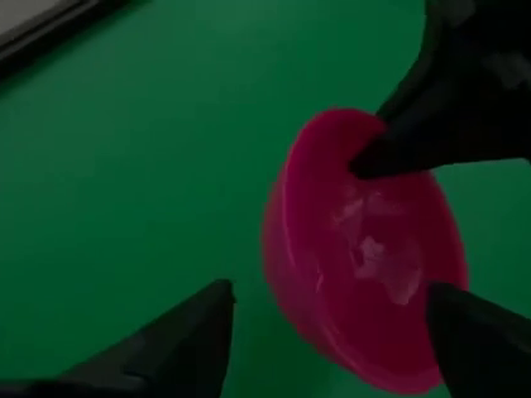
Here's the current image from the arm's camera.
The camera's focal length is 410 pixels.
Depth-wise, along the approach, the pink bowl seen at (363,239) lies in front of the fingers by 94 millimetres.
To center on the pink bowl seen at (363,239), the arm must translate right.
